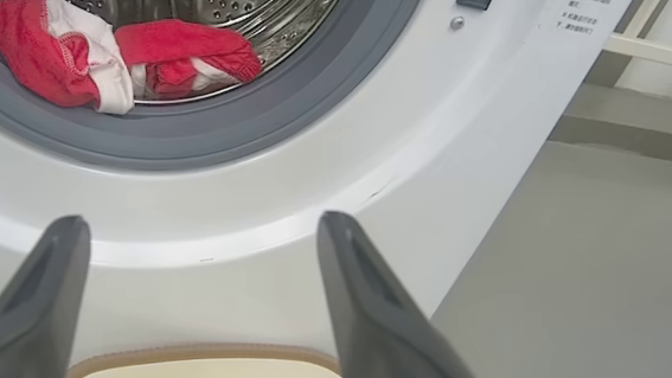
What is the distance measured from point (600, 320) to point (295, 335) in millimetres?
717

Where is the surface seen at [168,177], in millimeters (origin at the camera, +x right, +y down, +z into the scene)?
(-124, -8, 419)

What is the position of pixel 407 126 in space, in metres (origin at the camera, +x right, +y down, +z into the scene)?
(0.048, -0.044, 0.430)

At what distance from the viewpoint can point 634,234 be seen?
4.569 ft

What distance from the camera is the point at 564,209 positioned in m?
1.344

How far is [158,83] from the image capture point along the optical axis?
1.364ft

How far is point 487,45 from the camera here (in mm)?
401

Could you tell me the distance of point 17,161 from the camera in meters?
0.355

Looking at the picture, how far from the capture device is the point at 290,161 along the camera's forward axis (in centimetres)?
43.4

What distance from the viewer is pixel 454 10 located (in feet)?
1.257

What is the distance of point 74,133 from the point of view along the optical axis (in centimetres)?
36.2

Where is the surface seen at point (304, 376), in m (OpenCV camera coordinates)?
(-0.030, 0.172, 0.540)

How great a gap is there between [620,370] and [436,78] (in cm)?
75.5

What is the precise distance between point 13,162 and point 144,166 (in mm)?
92

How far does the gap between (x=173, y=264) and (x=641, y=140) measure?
1356 millimetres

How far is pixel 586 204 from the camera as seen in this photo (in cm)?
140.3

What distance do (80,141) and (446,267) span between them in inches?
11.74

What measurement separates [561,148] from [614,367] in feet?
2.046
